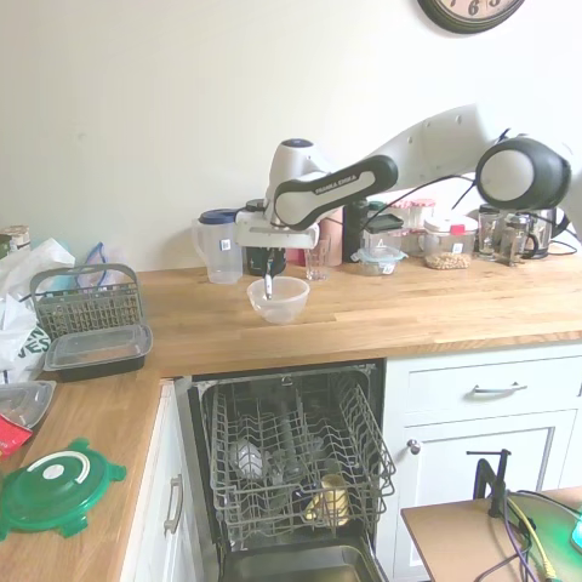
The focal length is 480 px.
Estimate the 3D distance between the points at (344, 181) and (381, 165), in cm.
7.0
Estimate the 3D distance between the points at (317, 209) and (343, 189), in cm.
6.5
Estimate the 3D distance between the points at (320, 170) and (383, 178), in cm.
19.4
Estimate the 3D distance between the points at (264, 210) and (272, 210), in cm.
2.7
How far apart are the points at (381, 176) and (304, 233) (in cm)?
33.6
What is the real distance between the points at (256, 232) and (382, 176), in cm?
36.7
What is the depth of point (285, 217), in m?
0.938
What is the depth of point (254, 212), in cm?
108.7
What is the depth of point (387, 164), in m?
0.815
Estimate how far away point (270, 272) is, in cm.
119.9
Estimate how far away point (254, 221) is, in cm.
108.7
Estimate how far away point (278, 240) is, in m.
1.132
